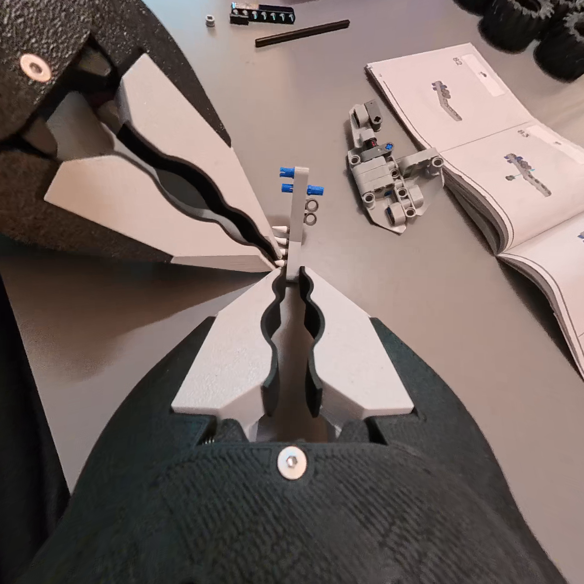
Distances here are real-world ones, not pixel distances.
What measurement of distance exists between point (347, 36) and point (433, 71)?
8.5 centimetres

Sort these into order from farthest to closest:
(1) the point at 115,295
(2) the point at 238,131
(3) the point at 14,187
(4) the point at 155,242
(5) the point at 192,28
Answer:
(5) the point at 192,28 → (2) the point at 238,131 → (1) the point at 115,295 → (4) the point at 155,242 → (3) the point at 14,187

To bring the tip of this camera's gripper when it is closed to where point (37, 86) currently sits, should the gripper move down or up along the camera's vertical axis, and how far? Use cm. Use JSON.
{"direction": "up", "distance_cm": 4.3}

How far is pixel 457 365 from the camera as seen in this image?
15.4 cm

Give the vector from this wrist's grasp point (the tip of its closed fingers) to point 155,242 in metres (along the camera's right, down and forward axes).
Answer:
(-0.054, -0.005, -0.056)

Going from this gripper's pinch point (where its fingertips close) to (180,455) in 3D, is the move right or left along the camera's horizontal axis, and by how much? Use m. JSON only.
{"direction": "left", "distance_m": 0.023}

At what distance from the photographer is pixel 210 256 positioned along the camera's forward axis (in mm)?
113

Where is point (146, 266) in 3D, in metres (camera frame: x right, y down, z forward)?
(-0.087, -0.015, 0.147)

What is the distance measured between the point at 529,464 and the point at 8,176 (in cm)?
26.5

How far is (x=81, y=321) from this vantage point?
0.439 ft

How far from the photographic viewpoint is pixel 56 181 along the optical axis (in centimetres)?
7.6

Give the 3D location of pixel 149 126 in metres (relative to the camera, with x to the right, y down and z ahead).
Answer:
(-0.052, -0.061, 0.090)

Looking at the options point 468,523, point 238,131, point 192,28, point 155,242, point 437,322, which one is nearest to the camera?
point 468,523

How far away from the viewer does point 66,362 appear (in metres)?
0.128

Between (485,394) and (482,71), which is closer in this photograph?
(485,394)

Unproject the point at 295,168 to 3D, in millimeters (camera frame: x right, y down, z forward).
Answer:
(2, -67, 133)

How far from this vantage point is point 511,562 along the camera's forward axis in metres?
0.038

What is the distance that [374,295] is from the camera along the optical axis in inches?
6.31

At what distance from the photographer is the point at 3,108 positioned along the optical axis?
2.54 inches

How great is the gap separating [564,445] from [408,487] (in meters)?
0.183

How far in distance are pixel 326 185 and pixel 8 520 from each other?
0.843 ft

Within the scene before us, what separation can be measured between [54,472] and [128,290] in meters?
0.097

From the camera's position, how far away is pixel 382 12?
0.242m

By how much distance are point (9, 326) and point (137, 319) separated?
68mm

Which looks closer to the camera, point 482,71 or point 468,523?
point 468,523

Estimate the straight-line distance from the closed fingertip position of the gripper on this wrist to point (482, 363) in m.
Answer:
0.135
